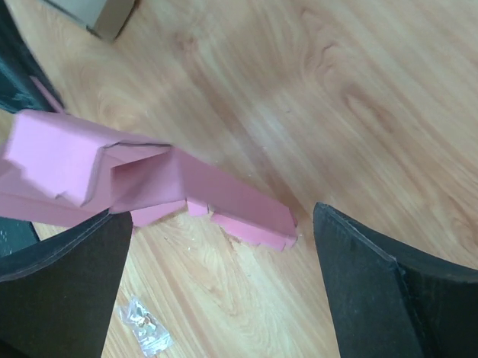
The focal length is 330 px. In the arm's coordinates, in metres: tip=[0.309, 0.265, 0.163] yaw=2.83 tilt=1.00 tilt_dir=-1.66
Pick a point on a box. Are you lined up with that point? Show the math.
Box: pixel (97, 9)
Spot straight below the gripper: (270, 207)
Error right in the picture ≈ -0.162 m
Error up in the picture ≈ 0.197 m
Picture right, in the arm's axes = (cos(yaw), sin(yaw)) = (cos(2.83), sin(2.83)) = (-0.952, 0.307)
Picture up, in the arm's axes = (-sin(yaw), cos(yaw)) = (-0.307, -0.952)
Move = error right · picture right + error up · picture up = -0.162 · (-0.952, 0.307) + 0.197 · (-0.307, -0.952) = (0.094, -0.237) m
Target = tip + move = (0.309, 0.265) + (0.094, -0.237) = (0.403, 0.028) m
Distance to move = √(0.094² + (-0.237)²) = 0.255 m
Lined up (within 0.02 m)? 0.255 ≥ 0.02, so no
